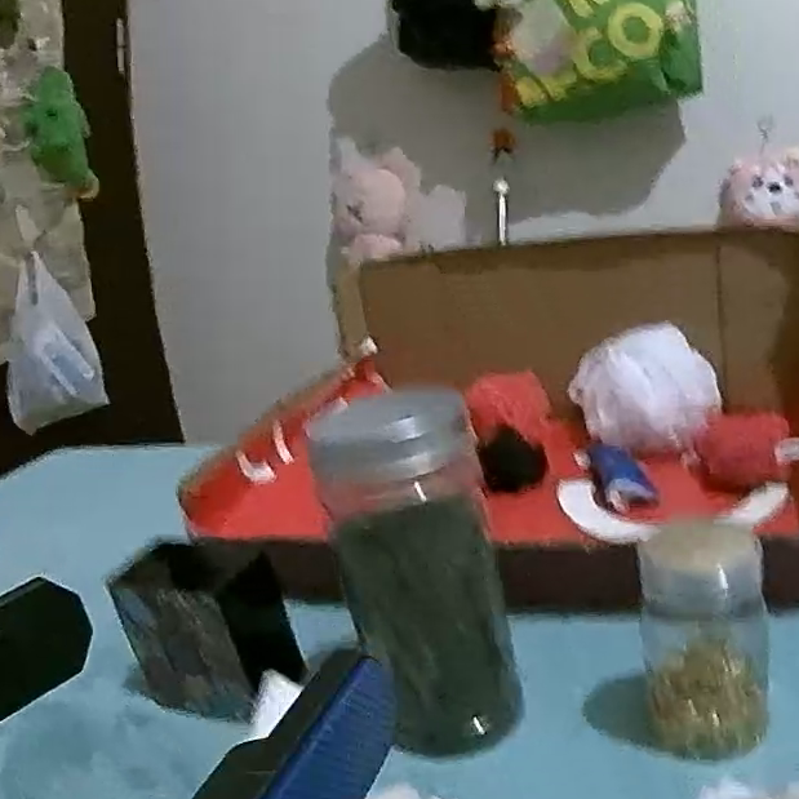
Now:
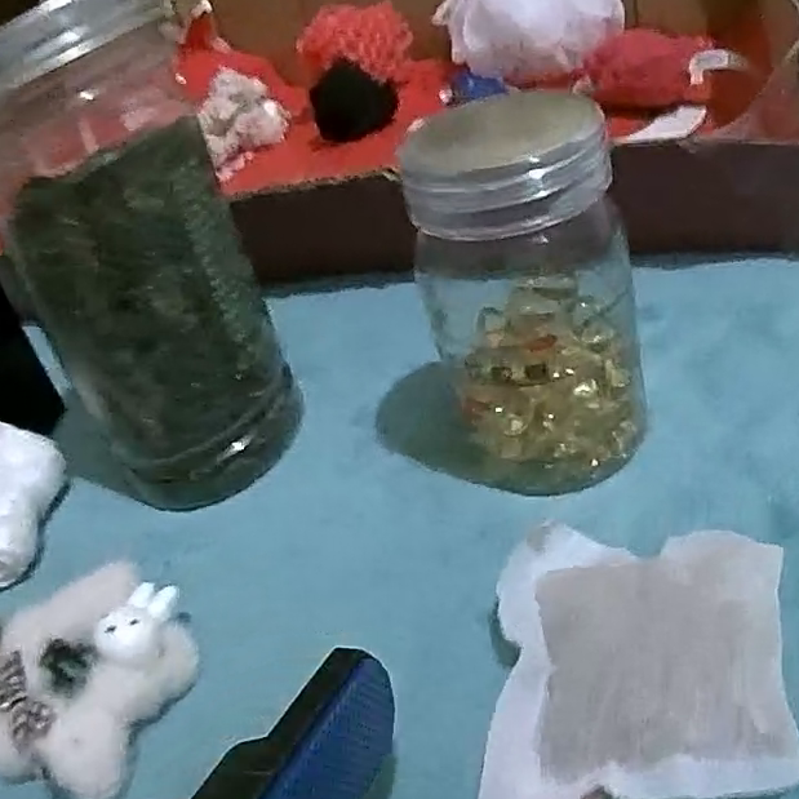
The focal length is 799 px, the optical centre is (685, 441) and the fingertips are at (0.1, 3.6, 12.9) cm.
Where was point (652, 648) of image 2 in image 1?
out of view
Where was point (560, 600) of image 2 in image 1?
out of view
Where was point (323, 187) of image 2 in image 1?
[538, 549]
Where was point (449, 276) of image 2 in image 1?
[655, 625]
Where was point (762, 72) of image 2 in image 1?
out of view
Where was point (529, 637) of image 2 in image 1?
out of view
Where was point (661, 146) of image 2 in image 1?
[773, 539]
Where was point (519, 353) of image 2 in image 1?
[691, 674]
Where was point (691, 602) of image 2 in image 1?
out of view
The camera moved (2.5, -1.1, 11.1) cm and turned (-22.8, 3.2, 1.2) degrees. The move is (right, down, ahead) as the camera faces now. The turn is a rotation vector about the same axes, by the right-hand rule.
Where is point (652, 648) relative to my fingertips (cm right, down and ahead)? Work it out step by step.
Match in image 1: out of view, so can't triangulate
Estimated depth ≈ 13.2 cm
Right of the camera = (x - centre x) · depth / focal length = (652 - 685) · 13.2 / 799 = -0.5 cm
Down from the camera = (y - centre y) · depth / focal length = (648 - 441) · 13.2 / 799 = 3.4 cm
Offset = (right, down, depth) - fingertips = (-0.5, 3.4, 13.2) - (0.1, 3.6, 12.9) = (-0.6, -0.2, 0.3) cm
Between the fingers? yes
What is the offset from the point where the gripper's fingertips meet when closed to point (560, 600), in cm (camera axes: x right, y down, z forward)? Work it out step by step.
Match in image 1: out of view, so can't triangulate
Estimated depth ≈ 14.1 cm
Right of the camera = (x - centre x) · depth / focal length = (560 - 685) · 14.1 / 799 = -2.2 cm
Down from the camera = (y - centre y) · depth / focal length = (600 - 441) · 14.1 / 799 = 2.8 cm
Offset = (right, down, depth) - fingertips = (-2.2, 2.8, 14.1) - (0.1, 3.6, 12.9) = (-2.3, -0.8, 1.2) cm
Between the fingers? maybe
